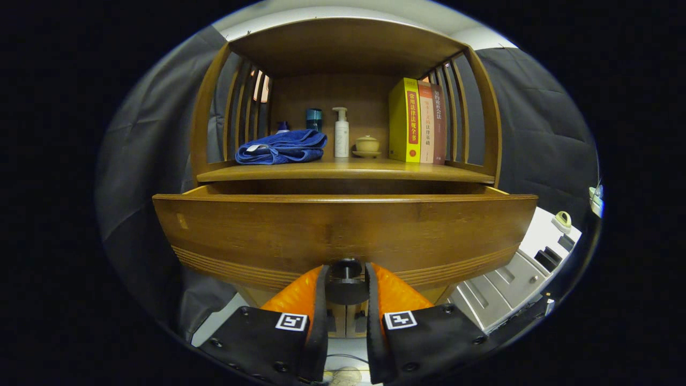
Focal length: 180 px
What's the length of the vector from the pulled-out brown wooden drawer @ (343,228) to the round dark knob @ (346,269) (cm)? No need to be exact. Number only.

4

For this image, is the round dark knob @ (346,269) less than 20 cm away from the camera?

Yes

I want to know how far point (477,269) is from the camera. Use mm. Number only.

169

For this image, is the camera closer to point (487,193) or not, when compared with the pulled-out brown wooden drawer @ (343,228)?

No

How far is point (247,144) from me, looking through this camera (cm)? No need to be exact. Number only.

35

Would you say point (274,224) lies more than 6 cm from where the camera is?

Yes

